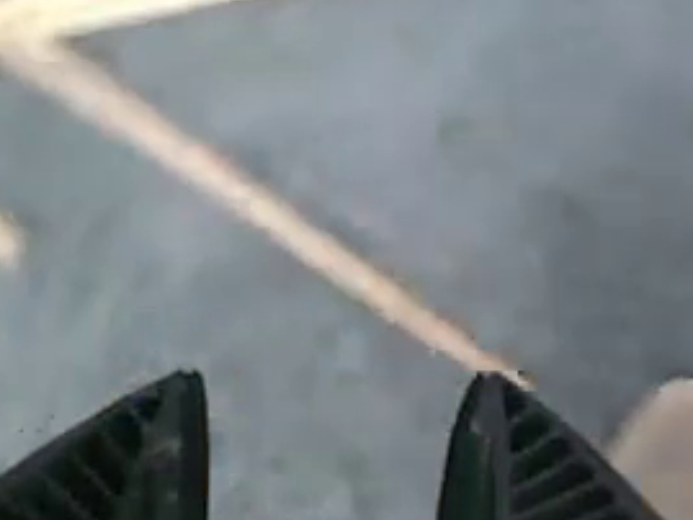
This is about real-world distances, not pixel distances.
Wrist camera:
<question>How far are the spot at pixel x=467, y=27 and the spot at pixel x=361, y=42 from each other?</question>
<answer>26 mm</answer>
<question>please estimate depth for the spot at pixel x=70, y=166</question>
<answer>256 mm</answer>
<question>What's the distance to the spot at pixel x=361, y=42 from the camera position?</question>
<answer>269 mm</answer>
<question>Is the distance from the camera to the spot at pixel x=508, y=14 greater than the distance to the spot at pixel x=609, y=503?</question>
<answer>yes</answer>
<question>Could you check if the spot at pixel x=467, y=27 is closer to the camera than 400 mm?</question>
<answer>yes</answer>
